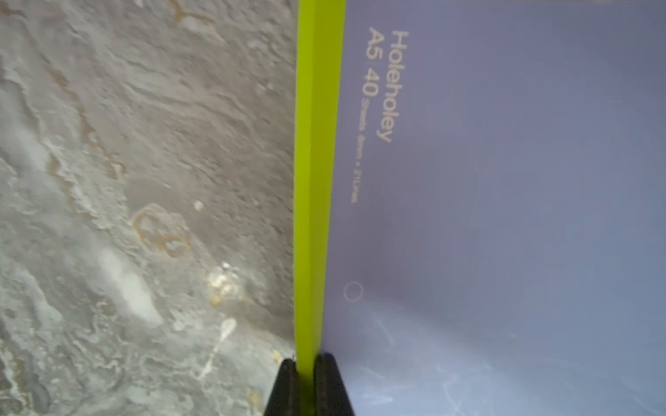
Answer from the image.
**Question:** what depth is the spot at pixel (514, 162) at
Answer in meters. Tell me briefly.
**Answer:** The estimated depth of the spot at pixel (514, 162) from the camera is 0.089 m.

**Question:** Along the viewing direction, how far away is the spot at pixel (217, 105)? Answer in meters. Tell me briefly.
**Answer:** The estimated depth of the spot at pixel (217, 105) from the camera is 0.089 m.

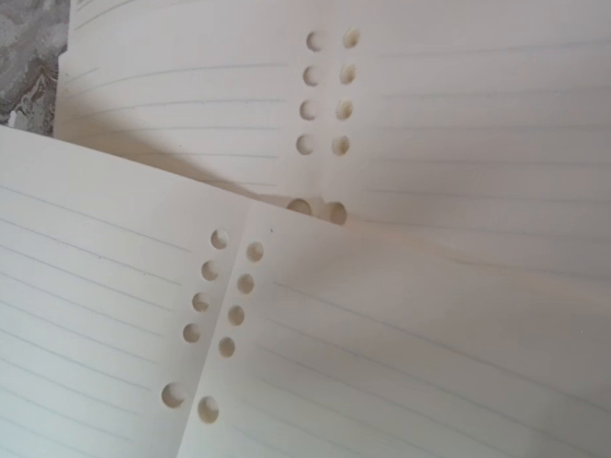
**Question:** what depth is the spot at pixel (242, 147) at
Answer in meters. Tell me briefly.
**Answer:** The estimated depth of the spot at pixel (242, 147) from the camera is 0.160 m.

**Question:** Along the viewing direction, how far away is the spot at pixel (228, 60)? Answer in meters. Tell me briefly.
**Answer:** The estimated depth of the spot at pixel (228, 60) from the camera is 0.164 m.

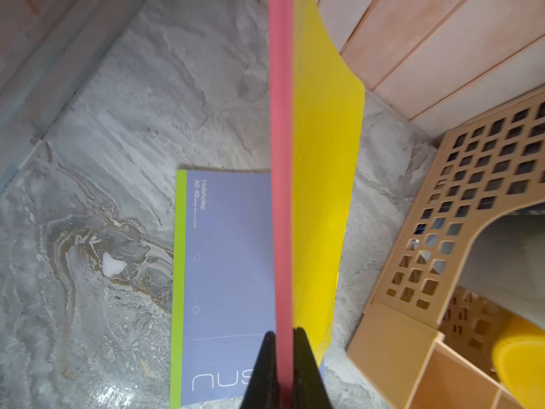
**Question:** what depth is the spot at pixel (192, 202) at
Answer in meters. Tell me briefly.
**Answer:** The estimated depth of the spot at pixel (192, 202) from the camera is 0.238 m.

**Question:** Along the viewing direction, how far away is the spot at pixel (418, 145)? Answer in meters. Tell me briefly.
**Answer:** The estimated depth of the spot at pixel (418, 145) from the camera is 0.302 m.

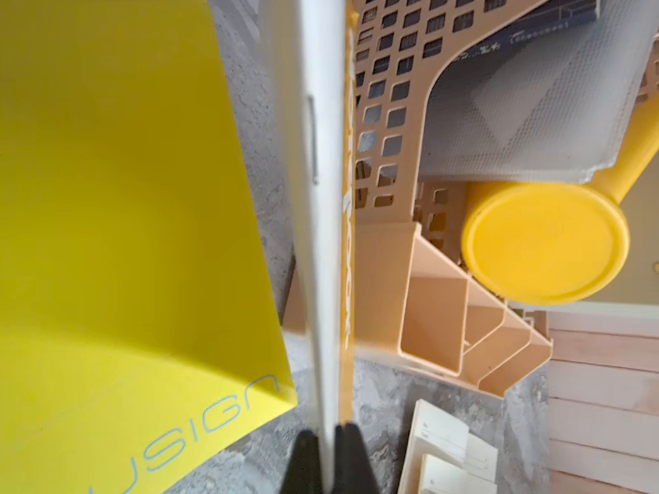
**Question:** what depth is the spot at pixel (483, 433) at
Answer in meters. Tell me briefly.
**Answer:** The estimated depth of the spot at pixel (483, 433) from the camera is 0.562 m.

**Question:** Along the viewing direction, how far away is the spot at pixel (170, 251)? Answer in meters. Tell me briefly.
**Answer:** The estimated depth of the spot at pixel (170, 251) from the camera is 0.215 m.

